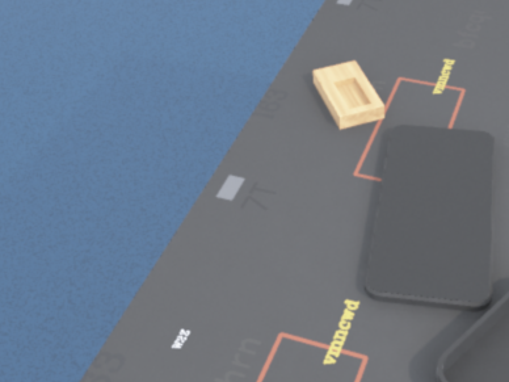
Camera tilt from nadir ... 46°
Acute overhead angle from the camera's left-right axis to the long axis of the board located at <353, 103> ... 74°
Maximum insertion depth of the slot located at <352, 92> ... 0.005 m
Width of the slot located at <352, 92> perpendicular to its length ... 0.018 m
